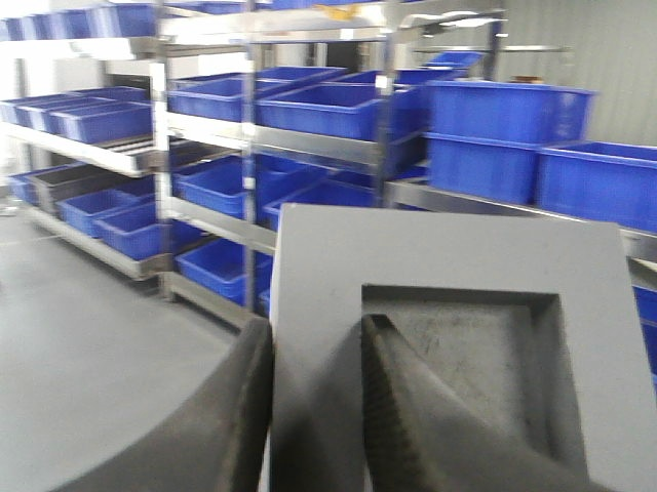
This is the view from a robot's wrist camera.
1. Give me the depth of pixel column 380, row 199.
160.5 centimetres
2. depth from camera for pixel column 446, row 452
6.7 centimetres
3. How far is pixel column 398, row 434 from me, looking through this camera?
8.3 centimetres
